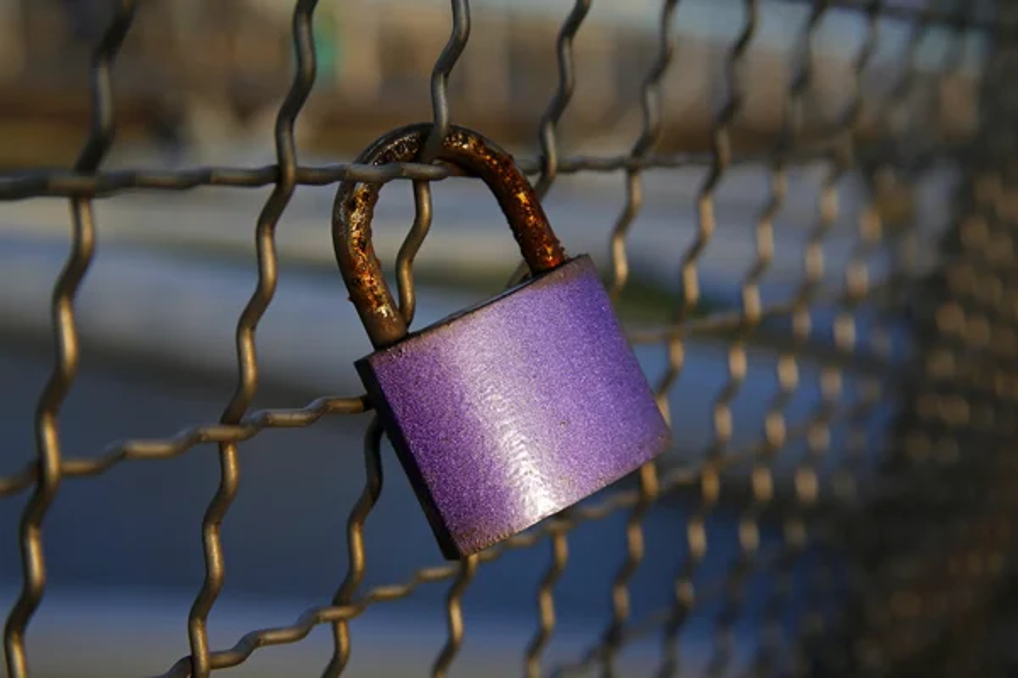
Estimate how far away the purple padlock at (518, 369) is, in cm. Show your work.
Opposite edges: (343, 183), (511, 536)
True size ~ 5.2 cm
Size in pixels = sqrt((511 - 343)**2 + (536 - 183)**2) = 391 px
Focal length ~ 1660 px
Distance from the camera = focal length * true size / size in pixels = 1660 * 5.2 / 391 = 22.1 cm
